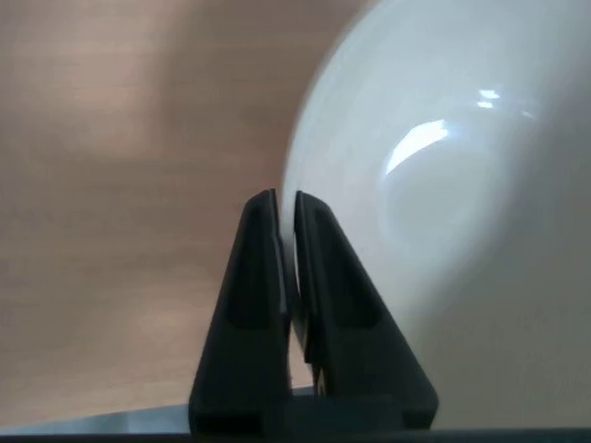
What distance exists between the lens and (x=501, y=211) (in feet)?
0.574

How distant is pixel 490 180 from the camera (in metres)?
0.170

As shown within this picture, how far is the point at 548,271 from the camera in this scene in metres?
0.169

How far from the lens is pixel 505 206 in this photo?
0.174 m

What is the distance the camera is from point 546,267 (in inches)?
6.68

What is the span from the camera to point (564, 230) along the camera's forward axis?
0.168 meters

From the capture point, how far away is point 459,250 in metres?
0.177
